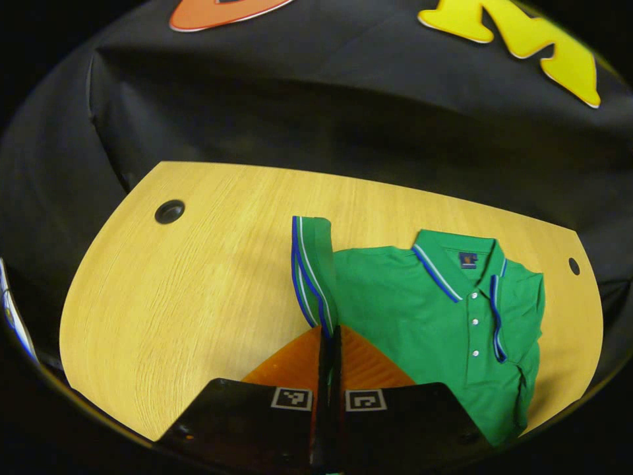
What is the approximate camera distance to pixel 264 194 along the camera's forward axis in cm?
28.6

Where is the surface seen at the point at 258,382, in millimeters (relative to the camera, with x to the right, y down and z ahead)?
(-26, 69, 66)

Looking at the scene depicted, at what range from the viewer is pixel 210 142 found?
0.937 ft

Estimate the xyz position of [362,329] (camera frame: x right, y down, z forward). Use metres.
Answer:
(0.040, 0.093, 0.168)

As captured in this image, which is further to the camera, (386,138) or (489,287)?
(386,138)

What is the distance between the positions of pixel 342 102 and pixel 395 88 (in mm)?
70

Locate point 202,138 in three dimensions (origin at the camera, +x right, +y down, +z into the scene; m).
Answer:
(-0.195, -0.187, 0.281)

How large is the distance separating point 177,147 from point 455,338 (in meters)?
0.525

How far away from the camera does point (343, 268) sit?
210 millimetres

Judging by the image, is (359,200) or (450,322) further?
(359,200)

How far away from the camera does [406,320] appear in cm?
17.4

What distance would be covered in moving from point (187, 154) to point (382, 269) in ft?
1.281

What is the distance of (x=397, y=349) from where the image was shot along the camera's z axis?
0.156 meters

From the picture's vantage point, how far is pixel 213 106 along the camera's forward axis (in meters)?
0.229

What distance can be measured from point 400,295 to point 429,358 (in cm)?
8.2

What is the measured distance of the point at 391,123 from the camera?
22.8 cm

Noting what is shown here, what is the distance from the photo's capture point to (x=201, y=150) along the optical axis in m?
0.301

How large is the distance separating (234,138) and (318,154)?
0.449ft

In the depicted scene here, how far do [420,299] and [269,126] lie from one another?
0.312 meters

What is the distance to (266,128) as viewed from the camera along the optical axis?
26.0 centimetres
